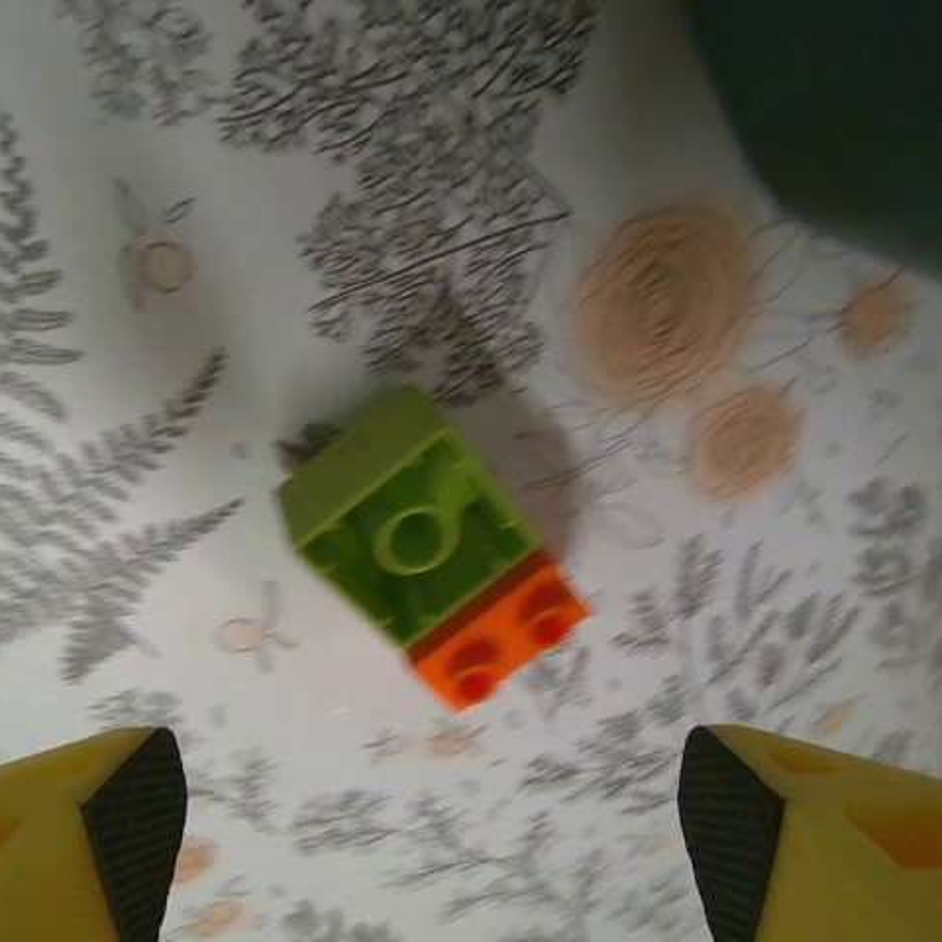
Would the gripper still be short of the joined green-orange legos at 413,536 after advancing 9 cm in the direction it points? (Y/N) N
